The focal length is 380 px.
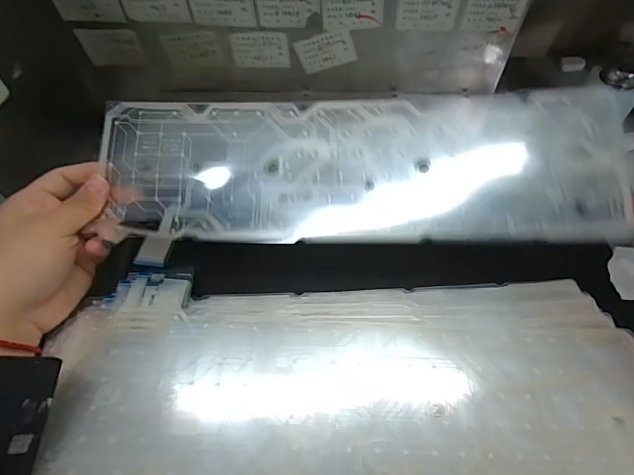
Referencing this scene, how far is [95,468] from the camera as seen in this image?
26.0 cm

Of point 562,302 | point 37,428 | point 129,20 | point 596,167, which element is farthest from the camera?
point 129,20

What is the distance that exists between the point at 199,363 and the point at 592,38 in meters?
0.73

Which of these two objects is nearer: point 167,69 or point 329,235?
point 329,235

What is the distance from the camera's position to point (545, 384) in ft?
0.88

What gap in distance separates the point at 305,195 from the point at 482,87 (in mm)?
274

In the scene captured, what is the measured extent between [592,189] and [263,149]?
26.8 centimetres

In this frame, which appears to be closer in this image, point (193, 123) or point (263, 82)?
point (193, 123)

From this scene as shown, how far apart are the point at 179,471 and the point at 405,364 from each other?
0.543ft

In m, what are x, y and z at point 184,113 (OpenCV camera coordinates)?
(-0.113, -0.108, 0.344)

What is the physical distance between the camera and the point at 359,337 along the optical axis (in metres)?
0.30

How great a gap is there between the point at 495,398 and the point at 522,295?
4.15 inches

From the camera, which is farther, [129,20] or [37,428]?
[129,20]

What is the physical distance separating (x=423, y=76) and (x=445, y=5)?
0.265 ft

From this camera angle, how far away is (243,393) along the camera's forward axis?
28.1 cm

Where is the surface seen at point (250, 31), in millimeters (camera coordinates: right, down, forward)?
(-66, -208, 395)

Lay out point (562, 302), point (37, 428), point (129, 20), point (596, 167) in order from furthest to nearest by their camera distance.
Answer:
point (129, 20) > point (562, 302) > point (596, 167) > point (37, 428)

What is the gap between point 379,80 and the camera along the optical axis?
440mm

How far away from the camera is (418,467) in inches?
9.66

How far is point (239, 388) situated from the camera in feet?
0.93

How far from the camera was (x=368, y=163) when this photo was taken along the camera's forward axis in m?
0.32

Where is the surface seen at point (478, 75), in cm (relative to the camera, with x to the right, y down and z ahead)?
(18.6, -18.6, 42.3)

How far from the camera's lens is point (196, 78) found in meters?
0.44
